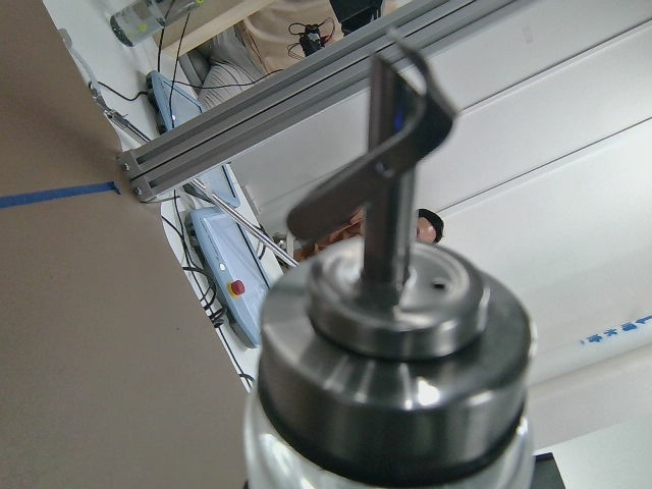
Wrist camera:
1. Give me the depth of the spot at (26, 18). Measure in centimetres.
Around 53.4 centimetres.
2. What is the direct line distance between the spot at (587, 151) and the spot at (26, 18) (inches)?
roughly 95.5 inches
